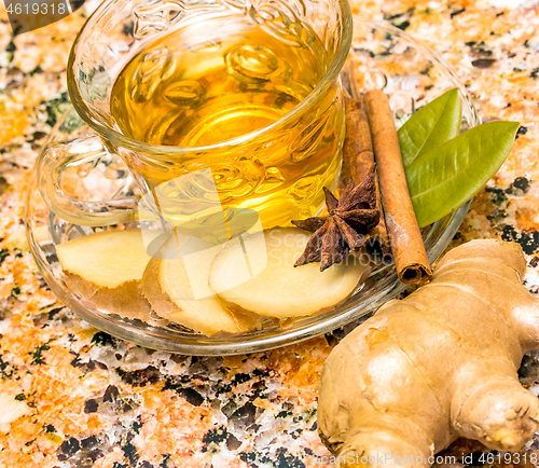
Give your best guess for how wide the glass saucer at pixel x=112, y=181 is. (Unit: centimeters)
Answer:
14.2 centimeters.
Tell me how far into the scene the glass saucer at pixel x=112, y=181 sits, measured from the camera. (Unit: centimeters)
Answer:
28.8 centimeters.
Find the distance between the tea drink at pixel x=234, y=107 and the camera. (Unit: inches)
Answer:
11.1 inches.
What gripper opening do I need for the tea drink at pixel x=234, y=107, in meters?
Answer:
0.075 meters.
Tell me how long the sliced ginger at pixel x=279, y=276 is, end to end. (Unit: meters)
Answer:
0.040 meters.
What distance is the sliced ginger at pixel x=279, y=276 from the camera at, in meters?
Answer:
0.235 meters.
